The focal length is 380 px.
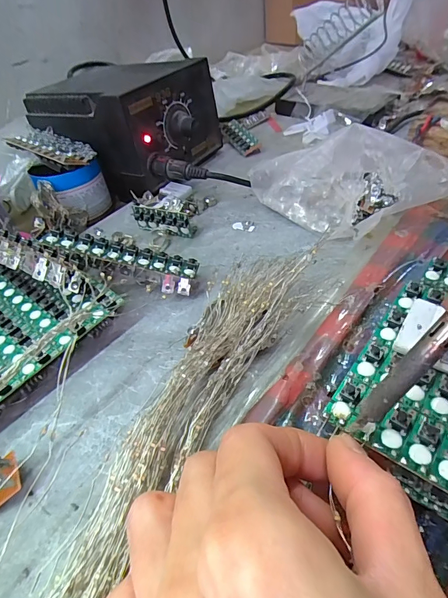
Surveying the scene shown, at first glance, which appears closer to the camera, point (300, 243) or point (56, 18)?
point (300, 243)

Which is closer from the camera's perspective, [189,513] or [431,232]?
[189,513]

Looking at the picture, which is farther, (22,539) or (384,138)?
(384,138)

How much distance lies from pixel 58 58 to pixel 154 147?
261 mm

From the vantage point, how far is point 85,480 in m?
0.16

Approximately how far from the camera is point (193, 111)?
338 millimetres

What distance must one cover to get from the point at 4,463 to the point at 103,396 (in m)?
0.05

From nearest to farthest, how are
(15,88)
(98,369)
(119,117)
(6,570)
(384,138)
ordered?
(6,570) < (98,369) < (384,138) < (119,117) < (15,88)

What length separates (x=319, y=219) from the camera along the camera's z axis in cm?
28.0

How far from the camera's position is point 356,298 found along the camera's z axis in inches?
8.43

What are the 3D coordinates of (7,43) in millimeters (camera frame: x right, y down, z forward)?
(-235, -277, 409)

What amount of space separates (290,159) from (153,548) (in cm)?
26.9

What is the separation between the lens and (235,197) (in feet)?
1.05

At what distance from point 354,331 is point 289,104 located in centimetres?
32.9

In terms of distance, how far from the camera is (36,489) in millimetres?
161

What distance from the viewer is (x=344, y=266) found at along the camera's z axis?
24.4cm

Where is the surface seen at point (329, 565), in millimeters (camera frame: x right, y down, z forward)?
(19, 48, 69)

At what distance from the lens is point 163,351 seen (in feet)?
0.68

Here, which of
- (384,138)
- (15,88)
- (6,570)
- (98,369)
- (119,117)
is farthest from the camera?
(15,88)

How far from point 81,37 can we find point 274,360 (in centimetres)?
49.2

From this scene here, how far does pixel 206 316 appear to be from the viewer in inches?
8.23

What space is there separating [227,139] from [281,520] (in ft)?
1.26

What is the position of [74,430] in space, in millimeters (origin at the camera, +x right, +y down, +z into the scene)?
(-71, 63, 179)
